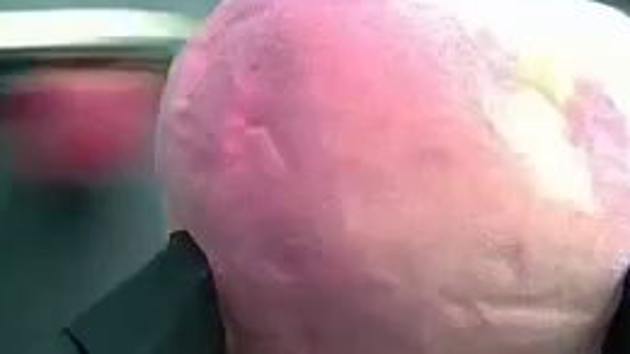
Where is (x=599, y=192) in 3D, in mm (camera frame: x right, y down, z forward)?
(33, 2, 91)

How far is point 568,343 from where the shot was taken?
93 mm

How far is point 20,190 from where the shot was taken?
1.740 ft

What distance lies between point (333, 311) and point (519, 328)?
0.85 inches

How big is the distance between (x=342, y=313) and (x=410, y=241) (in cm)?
1.1

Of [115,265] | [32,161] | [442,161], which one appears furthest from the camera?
[32,161]

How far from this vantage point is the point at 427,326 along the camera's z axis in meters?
0.090

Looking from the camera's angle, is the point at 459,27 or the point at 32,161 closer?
the point at 459,27

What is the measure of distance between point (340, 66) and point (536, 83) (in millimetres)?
23

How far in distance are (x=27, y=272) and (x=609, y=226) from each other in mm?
433

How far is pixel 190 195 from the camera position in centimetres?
9.8

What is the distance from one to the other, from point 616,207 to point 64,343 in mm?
62

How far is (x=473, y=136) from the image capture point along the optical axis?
88mm

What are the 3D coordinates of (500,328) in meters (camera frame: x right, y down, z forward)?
(0.021, 0.017, 0.090)

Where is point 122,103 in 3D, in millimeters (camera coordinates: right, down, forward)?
(-151, -59, 629)

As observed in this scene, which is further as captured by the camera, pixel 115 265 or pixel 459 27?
pixel 115 265

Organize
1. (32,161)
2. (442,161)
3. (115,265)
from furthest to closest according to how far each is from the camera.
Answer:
(32,161), (115,265), (442,161)

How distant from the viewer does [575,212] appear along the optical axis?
0.089 metres

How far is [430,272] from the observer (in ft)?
0.289

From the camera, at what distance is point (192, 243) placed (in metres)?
0.101

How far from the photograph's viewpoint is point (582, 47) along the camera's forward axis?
95mm

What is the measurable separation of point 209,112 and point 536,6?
0.044m
